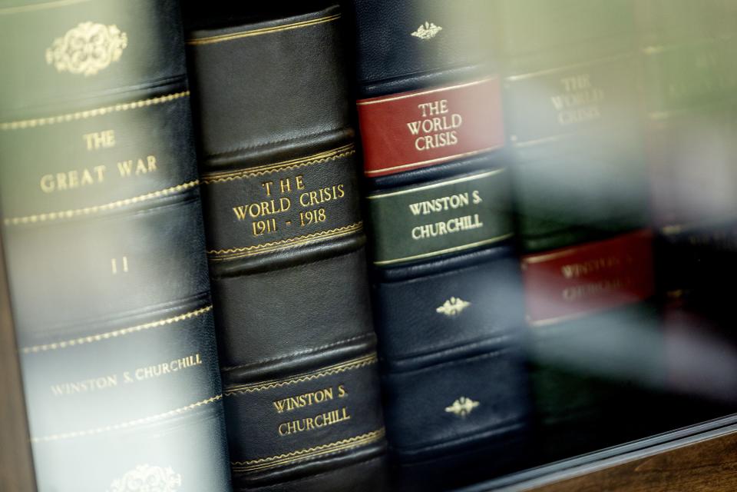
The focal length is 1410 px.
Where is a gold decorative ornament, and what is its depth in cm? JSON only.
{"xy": [87, 48], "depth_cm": 38.1}
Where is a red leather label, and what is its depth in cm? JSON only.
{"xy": [431, 125], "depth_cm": 44.1}
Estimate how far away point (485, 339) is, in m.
0.47
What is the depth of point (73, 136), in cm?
38.4
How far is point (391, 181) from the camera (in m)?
0.44
